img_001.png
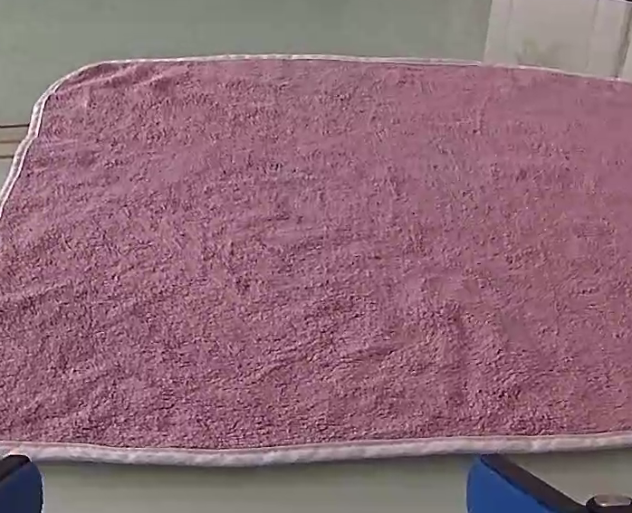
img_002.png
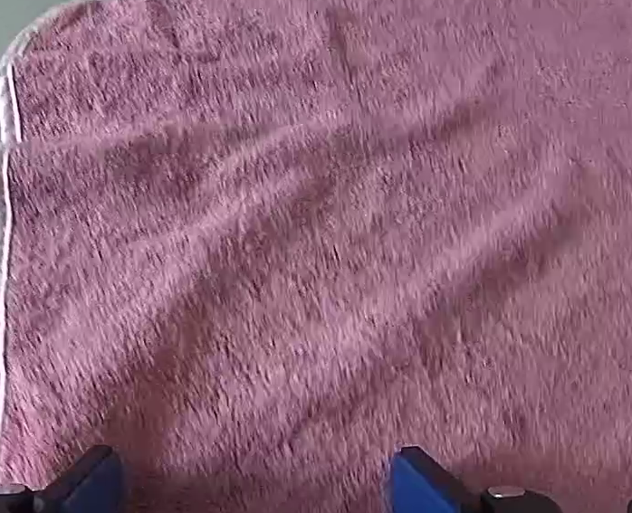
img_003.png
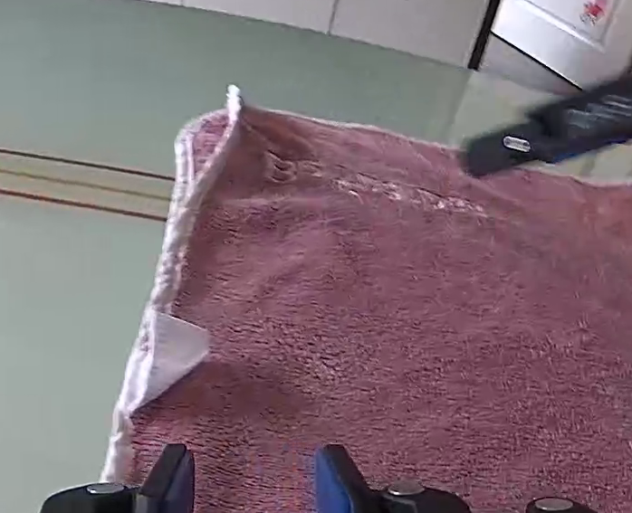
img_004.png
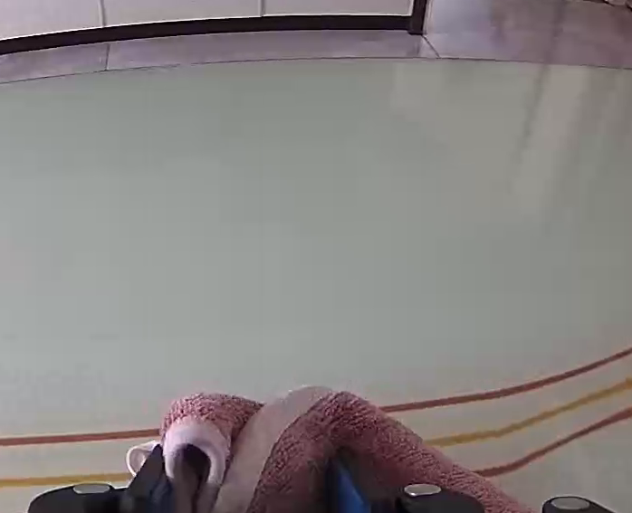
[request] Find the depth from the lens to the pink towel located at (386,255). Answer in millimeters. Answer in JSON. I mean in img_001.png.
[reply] {"answer_mm": 323}
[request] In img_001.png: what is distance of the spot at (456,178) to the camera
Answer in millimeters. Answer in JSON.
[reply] {"answer_mm": 391}
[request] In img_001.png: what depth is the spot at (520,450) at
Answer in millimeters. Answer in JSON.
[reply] {"answer_mm": 254}
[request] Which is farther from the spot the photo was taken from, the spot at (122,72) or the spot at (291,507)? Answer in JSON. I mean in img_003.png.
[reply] {"answer": "spot at (122,72)"}
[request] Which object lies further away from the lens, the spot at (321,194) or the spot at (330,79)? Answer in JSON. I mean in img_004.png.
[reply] {"answer": "spot at (330,79)"}
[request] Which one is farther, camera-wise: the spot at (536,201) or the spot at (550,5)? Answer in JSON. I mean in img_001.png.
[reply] {"answer": "spot at (550,5)"}
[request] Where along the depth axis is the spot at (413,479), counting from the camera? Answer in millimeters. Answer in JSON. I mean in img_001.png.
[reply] {"answer_mm": 245}
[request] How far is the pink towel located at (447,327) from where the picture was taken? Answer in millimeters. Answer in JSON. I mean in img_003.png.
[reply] {"answer_mm": 298}
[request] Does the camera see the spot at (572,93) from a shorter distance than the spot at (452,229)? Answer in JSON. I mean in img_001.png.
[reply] {"answer": false}
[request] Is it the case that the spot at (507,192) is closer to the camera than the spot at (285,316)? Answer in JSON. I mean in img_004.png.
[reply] {"answer": false}
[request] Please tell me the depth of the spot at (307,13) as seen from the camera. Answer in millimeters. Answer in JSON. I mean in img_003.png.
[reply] {"answer_mm": 1598}
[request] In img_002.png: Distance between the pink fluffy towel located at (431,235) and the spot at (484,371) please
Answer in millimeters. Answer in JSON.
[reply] {"answer_mm": 49}
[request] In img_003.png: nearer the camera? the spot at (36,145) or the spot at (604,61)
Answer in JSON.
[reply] {"answer": "spot at (36,145)"}
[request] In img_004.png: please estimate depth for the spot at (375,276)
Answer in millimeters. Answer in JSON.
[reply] {"answer_mm": 351}
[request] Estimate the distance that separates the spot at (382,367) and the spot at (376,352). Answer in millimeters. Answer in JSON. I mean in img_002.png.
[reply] {"answer_mm": 5}
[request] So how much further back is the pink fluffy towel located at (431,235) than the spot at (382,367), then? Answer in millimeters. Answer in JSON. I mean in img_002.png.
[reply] {"answer_mm": 30}
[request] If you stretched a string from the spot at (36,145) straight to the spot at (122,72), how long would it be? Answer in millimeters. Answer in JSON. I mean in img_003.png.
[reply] {"answer_mm": 122}
